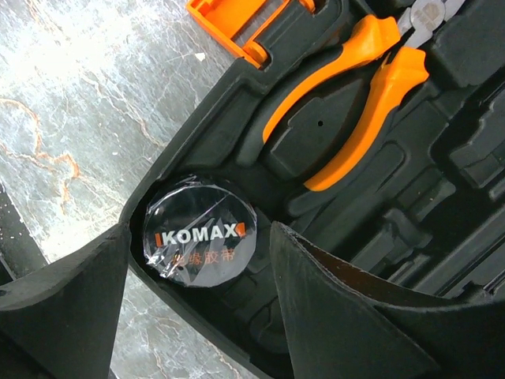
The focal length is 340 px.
Operator: If a tracker's offset is estimated x minus true x (rightward positive), and it put the estimate on the orange-handled pliers seen at (377, 35) when the truth was the orange latch seen at (226, 23), is the offset negative or positive?
Robot: positive
Operator: To check whether a tray fits between them, you run a ruler from the orange latch seen at (226, 23) toward the orange-handled pliers seen at (377, 35). Which way in the picture does it point, left or right?
Robot: right
